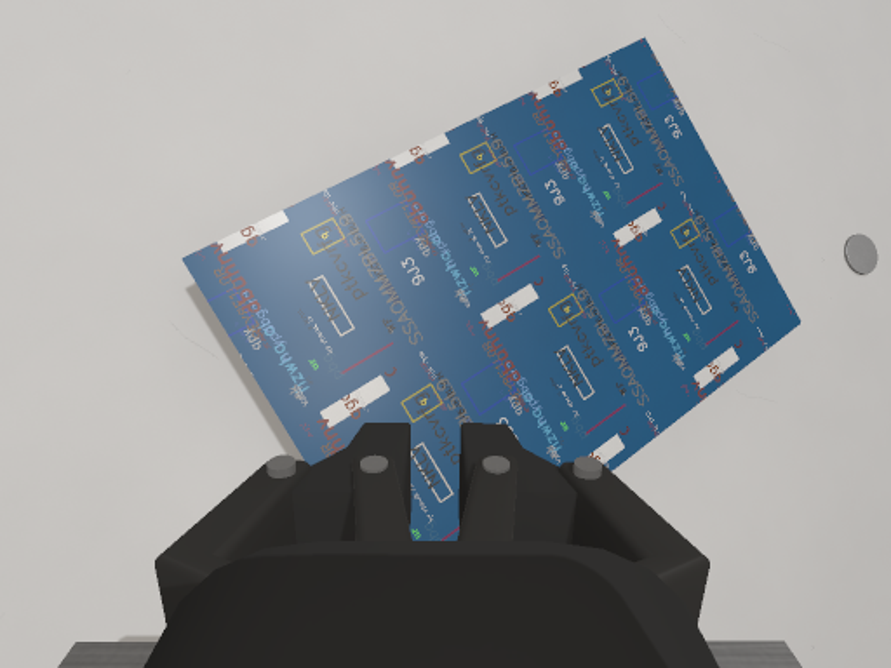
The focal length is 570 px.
fingertips to the book at column 507, row 286, full move in tool frame pls Answer: right 29 millimetres; up 6 millimetres; forward 123 millimetres
How much left-right adjustment before the fingers are lined up with the coin at column 860, row 254? Answer: right 234 millimetres
Do you know how far the fingertips are from the spot at pixel column 73, row 614? Answer: 161 millimetres
